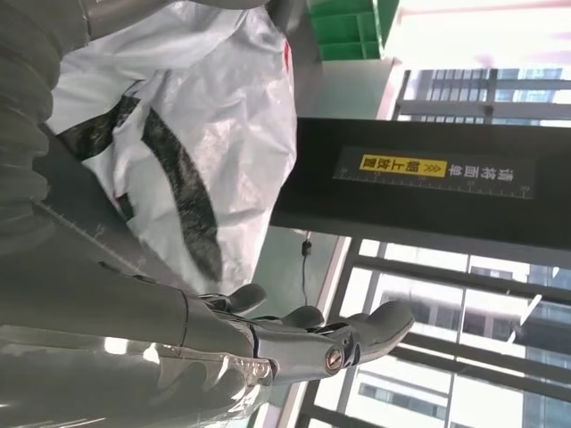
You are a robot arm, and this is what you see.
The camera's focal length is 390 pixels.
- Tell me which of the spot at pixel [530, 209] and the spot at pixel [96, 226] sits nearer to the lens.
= spot at pixel [96, 226]
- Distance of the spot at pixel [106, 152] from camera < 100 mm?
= No.
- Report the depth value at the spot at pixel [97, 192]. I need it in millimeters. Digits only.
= 273
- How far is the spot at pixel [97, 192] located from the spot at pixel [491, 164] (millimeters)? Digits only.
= 354
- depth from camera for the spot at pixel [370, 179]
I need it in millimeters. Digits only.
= 412
